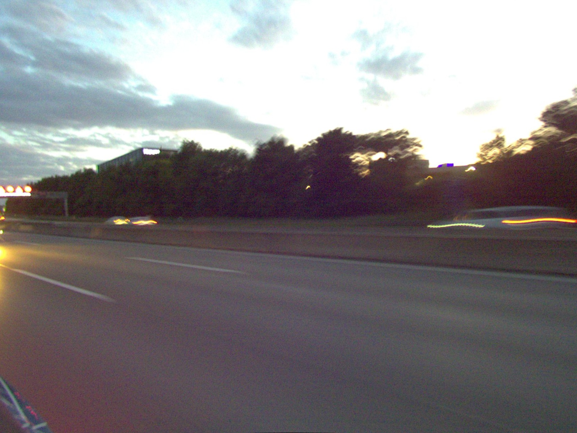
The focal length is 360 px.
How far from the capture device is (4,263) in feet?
43.4

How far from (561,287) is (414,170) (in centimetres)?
3424

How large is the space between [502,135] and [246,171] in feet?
135

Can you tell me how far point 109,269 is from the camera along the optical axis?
440 inches

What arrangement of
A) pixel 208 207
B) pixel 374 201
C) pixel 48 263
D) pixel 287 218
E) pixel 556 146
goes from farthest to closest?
1. pixel 208 207
2. pixel 287 218
3. pixel 374 201
4. pixel 556 146
5. pixel 48 263

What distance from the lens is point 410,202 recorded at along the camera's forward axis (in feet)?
134

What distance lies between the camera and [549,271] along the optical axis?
8.40 meters

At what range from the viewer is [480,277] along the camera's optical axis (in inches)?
322

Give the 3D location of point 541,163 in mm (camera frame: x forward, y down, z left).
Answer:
(30106, -4391, -21447)

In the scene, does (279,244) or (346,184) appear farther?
(346,184)

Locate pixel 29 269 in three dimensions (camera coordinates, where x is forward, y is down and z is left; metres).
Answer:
(11.40, 1.61, 8.10)

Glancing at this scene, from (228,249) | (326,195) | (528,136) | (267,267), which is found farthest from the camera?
(326,195)

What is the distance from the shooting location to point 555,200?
29777 mm

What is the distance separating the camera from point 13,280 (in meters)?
9.24

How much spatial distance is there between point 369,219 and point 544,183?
1518cm

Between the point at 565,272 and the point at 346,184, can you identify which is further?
the point at 346,184

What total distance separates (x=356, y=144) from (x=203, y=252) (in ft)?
96.1

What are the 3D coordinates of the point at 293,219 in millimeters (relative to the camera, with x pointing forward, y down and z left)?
(48325, 432, -592)

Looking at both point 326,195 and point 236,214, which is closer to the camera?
point 326,195

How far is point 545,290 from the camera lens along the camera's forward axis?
664 centimetres

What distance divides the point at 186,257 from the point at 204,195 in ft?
167

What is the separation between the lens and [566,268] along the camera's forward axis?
27.1ft

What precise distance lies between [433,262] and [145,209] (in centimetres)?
7516
